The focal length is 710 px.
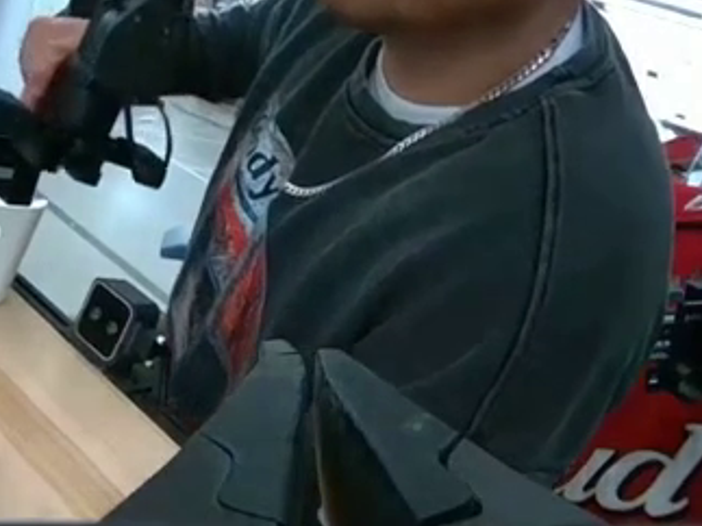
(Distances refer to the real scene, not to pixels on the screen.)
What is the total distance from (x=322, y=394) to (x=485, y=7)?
34.9 cm

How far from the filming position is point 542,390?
0.386 m

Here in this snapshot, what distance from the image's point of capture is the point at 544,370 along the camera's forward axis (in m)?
0.384

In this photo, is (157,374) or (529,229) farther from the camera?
(157,374)

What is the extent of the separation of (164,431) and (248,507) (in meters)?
0.387

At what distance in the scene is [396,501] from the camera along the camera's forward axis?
2.70 inches

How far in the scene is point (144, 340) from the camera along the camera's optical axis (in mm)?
466

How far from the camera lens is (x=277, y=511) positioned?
6.1cm

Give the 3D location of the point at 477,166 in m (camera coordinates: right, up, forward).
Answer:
(0.066, 0.053, 0.395)

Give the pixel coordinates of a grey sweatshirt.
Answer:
[457,229]

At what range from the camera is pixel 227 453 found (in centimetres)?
7.0

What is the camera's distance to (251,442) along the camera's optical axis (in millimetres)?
73

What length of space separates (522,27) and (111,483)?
0.339 m

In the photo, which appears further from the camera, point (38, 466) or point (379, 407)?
point (38, 466)

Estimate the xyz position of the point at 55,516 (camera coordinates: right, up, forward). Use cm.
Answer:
(-14.1, -12.1, 31.8)

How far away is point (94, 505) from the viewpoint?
338 millimetres

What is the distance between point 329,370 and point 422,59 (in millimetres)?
358

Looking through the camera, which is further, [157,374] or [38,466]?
[157,374]
